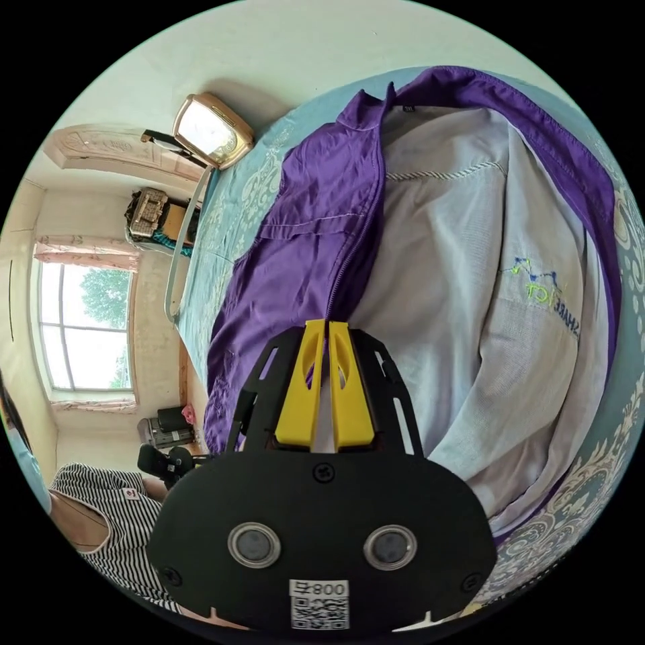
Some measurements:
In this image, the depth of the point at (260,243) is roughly thirty-one centimetres.
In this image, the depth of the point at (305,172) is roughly twenty-four centimetres.
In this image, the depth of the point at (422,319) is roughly sixteen centimetres.
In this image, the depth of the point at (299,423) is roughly six centimetres.
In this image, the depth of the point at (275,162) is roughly thirty-four centimetres.
